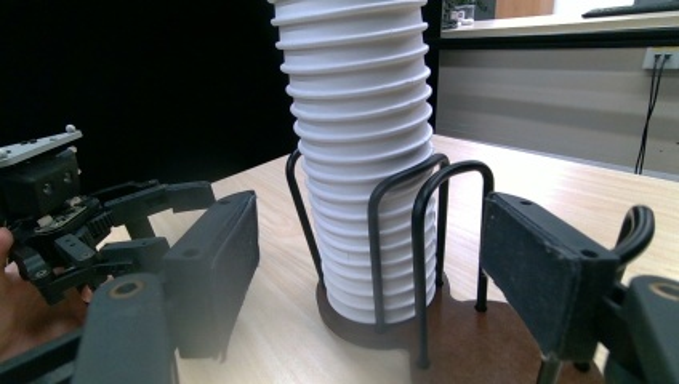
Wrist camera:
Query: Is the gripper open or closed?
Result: It's open.
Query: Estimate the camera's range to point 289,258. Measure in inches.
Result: 14.0 inches.
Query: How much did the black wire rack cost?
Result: The photo can't show what the rack cost.
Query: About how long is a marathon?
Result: About 42 kilometres.
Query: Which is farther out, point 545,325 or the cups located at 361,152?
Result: The cups located at 361,152.
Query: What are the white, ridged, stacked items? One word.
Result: Cups
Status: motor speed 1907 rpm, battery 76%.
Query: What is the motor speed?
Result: The motor speed is 1907 rpm.
